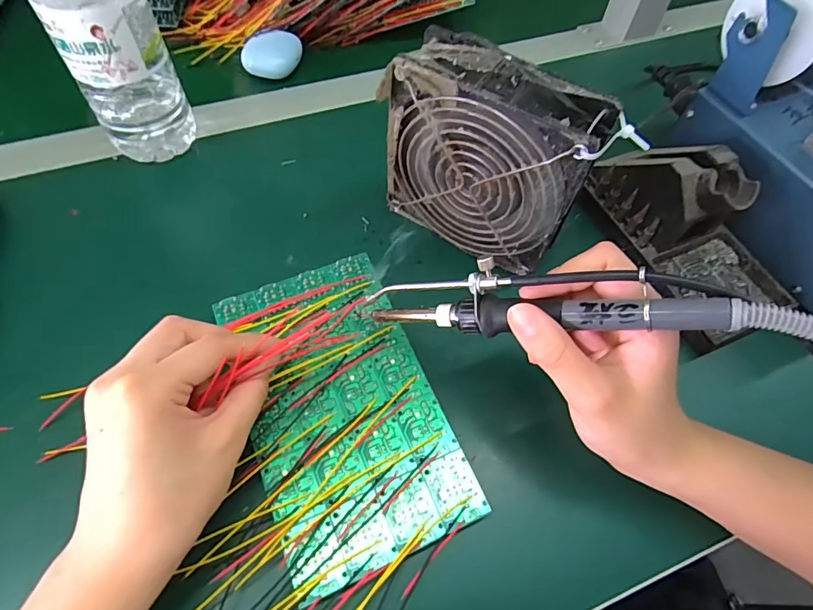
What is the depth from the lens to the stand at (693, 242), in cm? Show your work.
Opposite edges: (608, 158), (744, 335)
True span across the line of sight ~ 14.9 cm
Apparent span = sqrt((744 - 608)**2 + (335 - 158)**2) = 223 px
Focal length ~ 470 px
Depth = focal length * true span / apparent span = 470 * 14.9 / 223 = 31.4 cm
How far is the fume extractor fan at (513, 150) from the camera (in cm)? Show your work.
Opposite edges: (375, 94), (580, 189)
True span across the line of sight ~ 14.1 cm
Apparent span = sqrt((580 - 375)**2 + (189 - 94)**2) = 226 px
Depth = focal length * true span / apparent span = 470 * 14.1 / 226 = 29.3 cm
